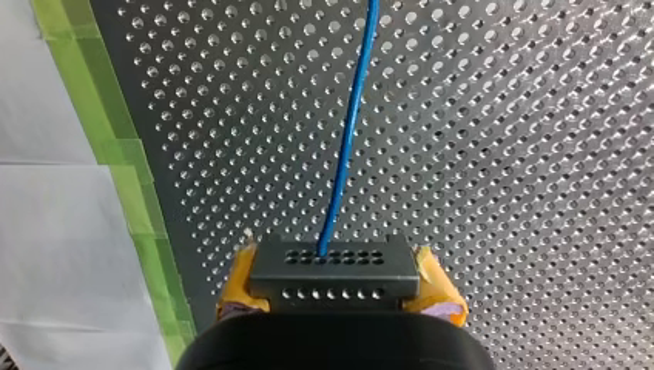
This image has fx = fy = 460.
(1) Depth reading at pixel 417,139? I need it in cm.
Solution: approximately 41.1 cm
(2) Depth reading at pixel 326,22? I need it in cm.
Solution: approximately 36.7 cm
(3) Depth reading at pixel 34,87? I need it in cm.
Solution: approximately 41.7 cm
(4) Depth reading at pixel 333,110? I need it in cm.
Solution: approximately 40.5 cm
